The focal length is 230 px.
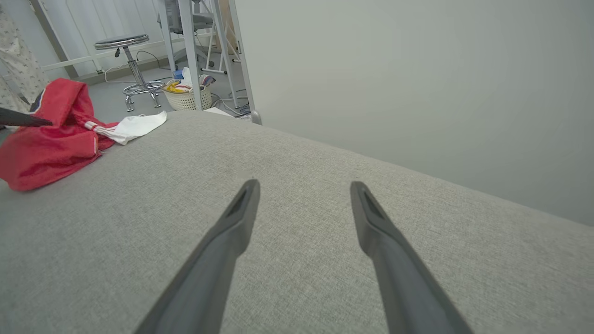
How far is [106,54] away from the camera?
2.340 m

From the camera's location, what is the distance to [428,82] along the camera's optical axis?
399 millimetres

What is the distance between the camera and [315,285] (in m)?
0.166

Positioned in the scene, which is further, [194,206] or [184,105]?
[184,105]

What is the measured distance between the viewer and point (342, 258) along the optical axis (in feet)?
0.596

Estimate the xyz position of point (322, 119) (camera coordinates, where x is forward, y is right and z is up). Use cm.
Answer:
(59.6, 6.9, 12.2)

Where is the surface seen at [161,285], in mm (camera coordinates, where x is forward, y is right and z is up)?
(173, -104, -93)

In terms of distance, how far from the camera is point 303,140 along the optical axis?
1.213 ft

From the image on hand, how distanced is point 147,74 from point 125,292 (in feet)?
9.528

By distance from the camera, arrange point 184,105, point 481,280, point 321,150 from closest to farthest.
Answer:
point 481,280 < point 321,150 < point 184,105

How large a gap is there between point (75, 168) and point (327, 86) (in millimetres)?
491

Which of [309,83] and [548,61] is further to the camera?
[309,83]

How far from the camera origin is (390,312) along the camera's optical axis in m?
0.065

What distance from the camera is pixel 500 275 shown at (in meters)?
0.164

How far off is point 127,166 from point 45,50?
9.490 feet

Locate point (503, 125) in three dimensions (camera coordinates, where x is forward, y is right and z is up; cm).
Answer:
(35.9, 33.6, 6.6)

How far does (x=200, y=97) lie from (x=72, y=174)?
0.961 meters

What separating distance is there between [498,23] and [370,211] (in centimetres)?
39.6

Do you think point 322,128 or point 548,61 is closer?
point 548,61

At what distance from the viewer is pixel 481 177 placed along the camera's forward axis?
0.419m

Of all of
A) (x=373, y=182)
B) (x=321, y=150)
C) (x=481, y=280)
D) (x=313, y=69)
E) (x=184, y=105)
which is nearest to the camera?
(x=481, y=280)

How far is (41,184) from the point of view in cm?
29.5

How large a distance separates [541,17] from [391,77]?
0.212m
